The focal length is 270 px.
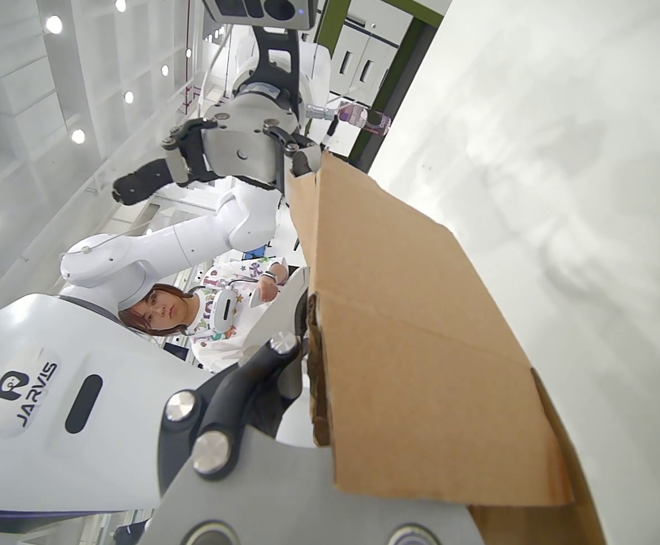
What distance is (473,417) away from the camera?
0.065 metres

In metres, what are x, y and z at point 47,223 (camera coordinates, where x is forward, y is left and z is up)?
(3.740, 4.299, 0.747)

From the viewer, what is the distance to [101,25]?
3446mm

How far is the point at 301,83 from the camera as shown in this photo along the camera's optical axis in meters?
0.239

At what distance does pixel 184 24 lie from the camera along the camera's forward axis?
16.418ft

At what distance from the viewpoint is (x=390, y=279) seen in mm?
79

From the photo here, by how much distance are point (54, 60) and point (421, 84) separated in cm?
557.4

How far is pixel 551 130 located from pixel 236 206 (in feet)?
1.581

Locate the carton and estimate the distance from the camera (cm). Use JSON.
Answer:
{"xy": [413, 347], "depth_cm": 6.8}

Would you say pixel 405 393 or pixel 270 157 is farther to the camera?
pixel 270 157

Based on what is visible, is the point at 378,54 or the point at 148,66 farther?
the point at 148,66

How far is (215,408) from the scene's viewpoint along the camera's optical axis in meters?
0.064

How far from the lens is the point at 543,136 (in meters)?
0.223

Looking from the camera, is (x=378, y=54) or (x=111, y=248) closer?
(x=111, y=248)

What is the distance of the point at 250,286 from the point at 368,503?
0.997 m

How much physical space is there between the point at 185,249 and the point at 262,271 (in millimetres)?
543

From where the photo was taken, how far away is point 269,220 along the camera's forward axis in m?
0.528

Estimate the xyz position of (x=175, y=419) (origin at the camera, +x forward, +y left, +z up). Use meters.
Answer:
(0.066, 0.039, -0.037)
